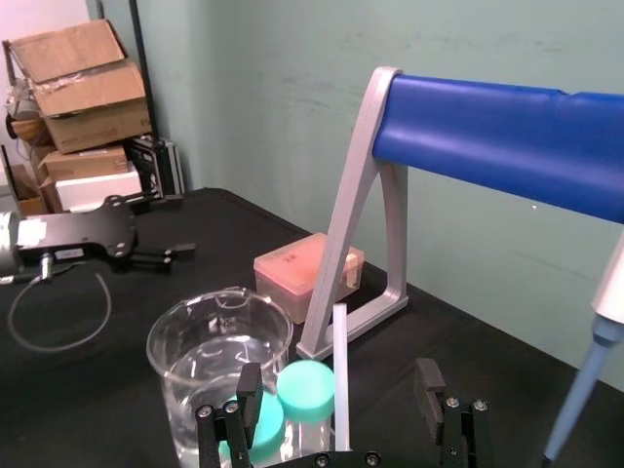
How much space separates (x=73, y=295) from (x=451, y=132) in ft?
1.568

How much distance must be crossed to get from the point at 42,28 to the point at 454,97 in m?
2.519

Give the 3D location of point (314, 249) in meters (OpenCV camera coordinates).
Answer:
(-0.002, 0.011, 0.496)

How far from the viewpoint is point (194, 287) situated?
50.6 cm

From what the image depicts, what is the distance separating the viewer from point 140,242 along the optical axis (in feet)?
2.030

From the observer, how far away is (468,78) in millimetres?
641

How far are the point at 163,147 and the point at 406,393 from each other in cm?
97.8

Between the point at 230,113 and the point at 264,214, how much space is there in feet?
2.212

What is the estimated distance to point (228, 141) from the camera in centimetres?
132.5

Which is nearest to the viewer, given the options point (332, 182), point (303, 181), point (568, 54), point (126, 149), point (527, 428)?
point (527, 428)

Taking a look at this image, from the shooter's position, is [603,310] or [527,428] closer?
[603,310]

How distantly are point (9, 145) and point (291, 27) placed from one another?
192.3cm

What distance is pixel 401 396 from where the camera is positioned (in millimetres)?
355

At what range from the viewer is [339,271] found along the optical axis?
1.173 ft

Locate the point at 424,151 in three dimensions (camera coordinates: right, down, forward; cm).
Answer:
(8.4, -6.8, 29.6)

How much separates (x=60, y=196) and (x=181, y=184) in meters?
0.461

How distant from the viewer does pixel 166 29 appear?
4.689ft

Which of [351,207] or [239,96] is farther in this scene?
[239,96]

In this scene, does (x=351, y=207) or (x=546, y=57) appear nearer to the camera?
(x=351, y=207)

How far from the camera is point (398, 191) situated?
0.379 meters

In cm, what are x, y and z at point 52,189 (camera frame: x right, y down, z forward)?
(-111.4, -21.4, 160.8)

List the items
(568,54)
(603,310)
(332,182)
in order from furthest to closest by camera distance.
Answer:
(332,182) → (568,54) → (603,310)

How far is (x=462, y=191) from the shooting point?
709 millimetres
